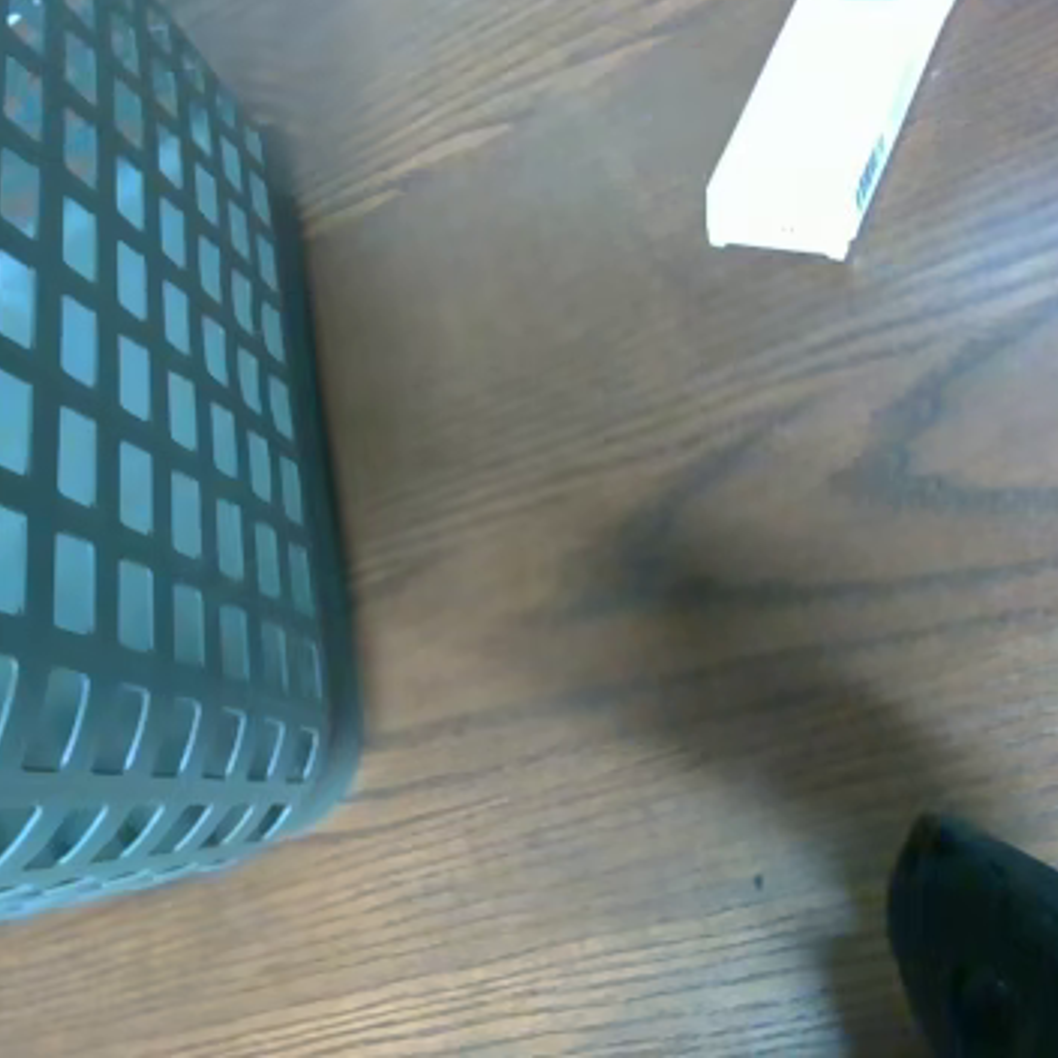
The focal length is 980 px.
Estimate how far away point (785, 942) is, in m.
0.284
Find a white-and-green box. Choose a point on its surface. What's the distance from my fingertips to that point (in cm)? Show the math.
Where the fingertips would meet: at (408, 862), depth ≈ 9.5 cm
White-and-green box: at (834, 112), depth ≈ 33.6 cm
Ahead = object depth - fingertip depth = 33.6 - 9.5 = 24.1 cm
Right of the fingertips ≈ 14.5 cm
Down from the fingertips ≈ -17.4 cm
Straight-line distance = √(ahead² + right² + down²) = √(24.1² + 14.5² + (-17.4)²) = 33.1 cm
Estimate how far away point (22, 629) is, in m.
0.210
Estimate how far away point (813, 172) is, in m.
0.332
